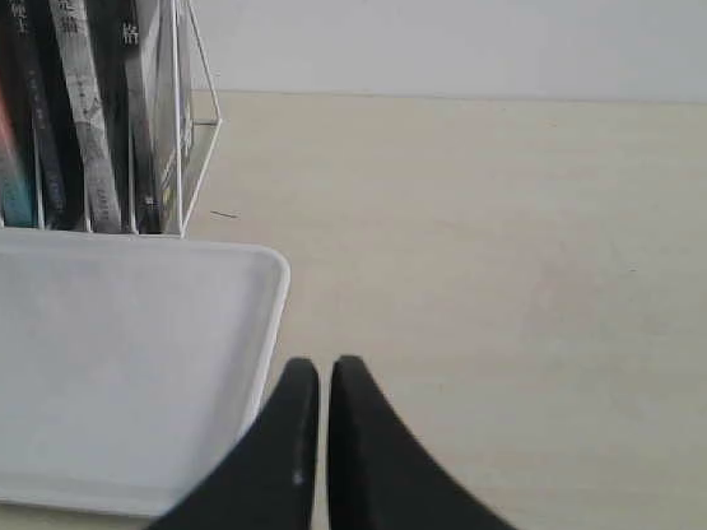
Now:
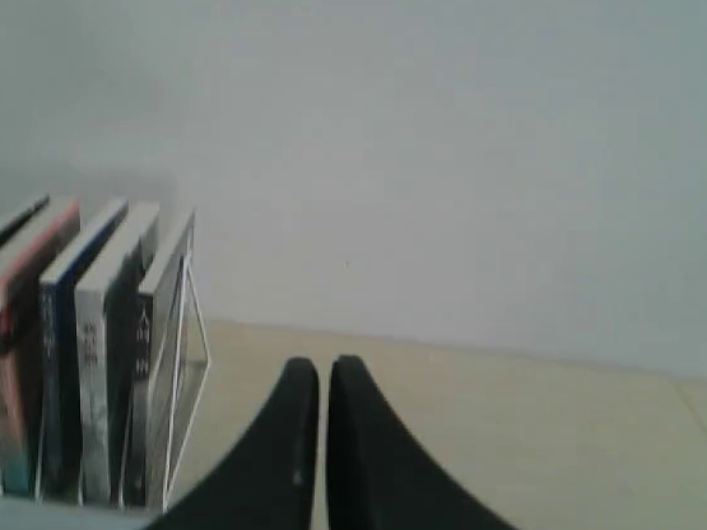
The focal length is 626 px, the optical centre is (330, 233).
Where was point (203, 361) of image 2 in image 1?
[213, 121]
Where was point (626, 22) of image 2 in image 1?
out of view
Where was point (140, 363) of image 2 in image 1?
[127, 29]
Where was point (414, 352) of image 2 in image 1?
[446, 103]
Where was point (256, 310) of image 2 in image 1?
[268, 75]
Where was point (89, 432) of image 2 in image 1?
[85, 134]
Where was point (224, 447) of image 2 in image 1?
[244, 184]
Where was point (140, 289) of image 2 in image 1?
out of view
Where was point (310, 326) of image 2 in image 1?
[328, 90]
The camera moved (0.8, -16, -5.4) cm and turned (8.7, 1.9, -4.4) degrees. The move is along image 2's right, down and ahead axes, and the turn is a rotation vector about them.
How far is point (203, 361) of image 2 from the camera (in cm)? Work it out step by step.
Same point in image 1: (213, 121)
Lens distortion: small
Without the rotation = (213, 121) rotated by (-8.7, -1.9, 4.4) degrees = (199, 207)
Shift in y = 207 - 361 = -154 px
Pixels from centre = 207 - 233 = -26 px
Depth = (focal length * move down - pixels from centre * move ahead) / shift = (626 * (-16) - (-26) * (-5.4)) / (-154) = (-10016 - 140.4) / (-154) = -10156.4 / (-154) = 66.0 cm
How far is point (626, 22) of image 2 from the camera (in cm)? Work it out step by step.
Same point in image 1: out of view, so can't triangulate
Depth by eye ≈ 54.5 cm
